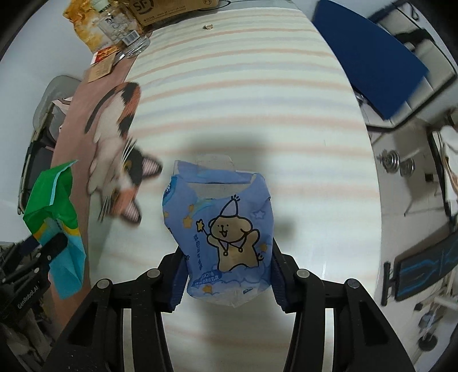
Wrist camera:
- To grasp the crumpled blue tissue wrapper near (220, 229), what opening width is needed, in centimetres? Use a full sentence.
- The real-world width of the crumpled blue tissue wrapper near (220, 229) is close to 5.4 centimetres.
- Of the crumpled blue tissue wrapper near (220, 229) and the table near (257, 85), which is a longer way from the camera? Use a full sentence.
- Of the crumpled blue tissue wrapper near (220, 229) and the table near (257, 85), the one sitting further away is the table.
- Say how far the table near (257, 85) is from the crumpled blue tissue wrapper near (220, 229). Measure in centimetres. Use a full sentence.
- The distance from the table near (257, 85) to the crumpled blue tissue wrapper near (220, 229) is 21.0 centimetres.
